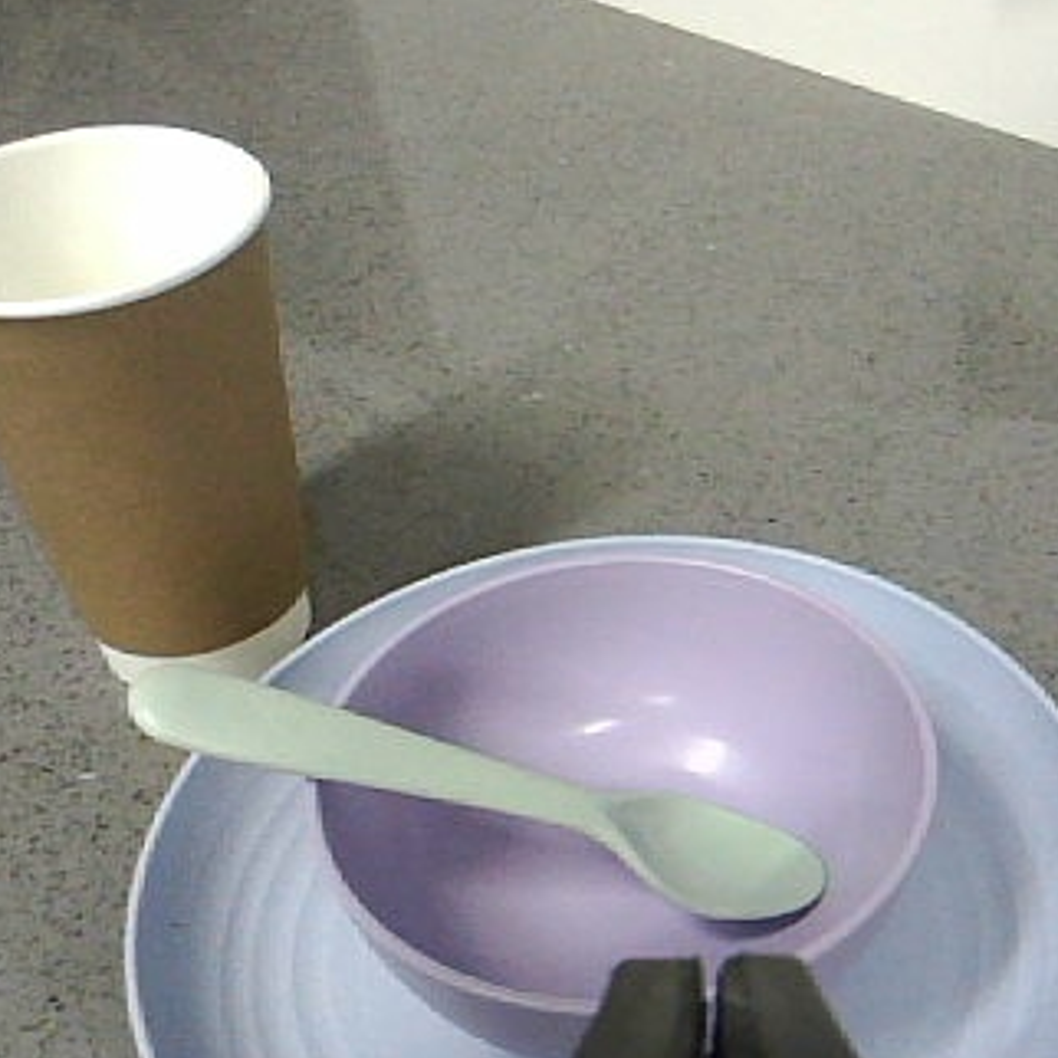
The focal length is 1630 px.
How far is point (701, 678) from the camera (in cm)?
41.6
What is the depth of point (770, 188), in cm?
67.9
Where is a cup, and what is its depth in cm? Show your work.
Position in the image: (136, 221)
Edge pixels: (64, 132), (121, 675)
Size in the image = √((121 − 64)² + (675 − 132)²) = 546 px
True size ≈ 14.5 cm
Depth = focal length × true size / size in the image = 1630 × 14.5 / 546 = 43.3 cm
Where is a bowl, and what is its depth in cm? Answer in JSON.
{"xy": [625, 671], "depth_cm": 41.7}
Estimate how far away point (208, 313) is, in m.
0.382
